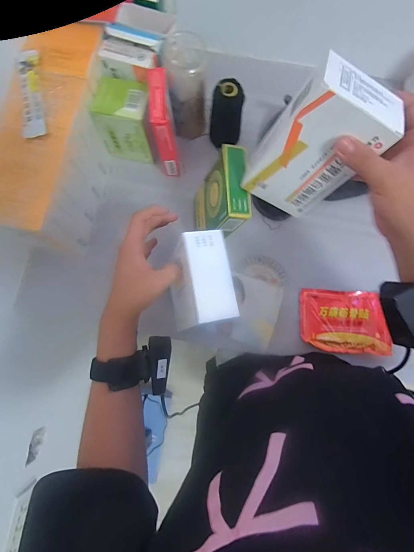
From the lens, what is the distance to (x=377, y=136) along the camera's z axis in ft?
0.861

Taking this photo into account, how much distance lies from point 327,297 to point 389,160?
0.255 metres

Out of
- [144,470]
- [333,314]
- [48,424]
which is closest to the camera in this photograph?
[144,470]

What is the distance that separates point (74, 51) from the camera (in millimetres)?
402

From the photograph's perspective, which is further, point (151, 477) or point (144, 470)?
point (151, 477)

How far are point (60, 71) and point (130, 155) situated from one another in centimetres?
14.4

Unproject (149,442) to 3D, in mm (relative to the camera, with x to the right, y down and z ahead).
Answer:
(-222, 636, 1142)

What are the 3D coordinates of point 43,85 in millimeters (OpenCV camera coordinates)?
(-213, -249, 389)

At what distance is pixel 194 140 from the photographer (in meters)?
0.535

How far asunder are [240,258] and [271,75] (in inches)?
13.47

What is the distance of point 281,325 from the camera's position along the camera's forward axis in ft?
1.483

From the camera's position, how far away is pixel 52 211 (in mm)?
374

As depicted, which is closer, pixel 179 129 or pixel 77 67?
pixel 77 67

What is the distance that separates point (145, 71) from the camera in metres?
0.413

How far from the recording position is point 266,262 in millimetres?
493

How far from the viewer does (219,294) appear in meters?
0.337

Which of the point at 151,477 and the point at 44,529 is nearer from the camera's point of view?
the point at 44,529

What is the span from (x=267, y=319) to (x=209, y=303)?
0.155m

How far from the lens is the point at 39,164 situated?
1.222 ft

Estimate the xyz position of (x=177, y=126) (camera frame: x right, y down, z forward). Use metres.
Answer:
(-0.050, -0.258, 0.517)

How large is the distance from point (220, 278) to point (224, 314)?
0.135 ft

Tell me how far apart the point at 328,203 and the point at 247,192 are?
0.196 m

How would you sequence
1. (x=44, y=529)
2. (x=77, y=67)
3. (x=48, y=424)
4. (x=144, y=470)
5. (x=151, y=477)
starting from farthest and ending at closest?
1. (x=151, y=477)
2. (x=48, y=424)
3. (x=77, y=67)
4. (x=144, y=470)
5. (x=44, y=529)
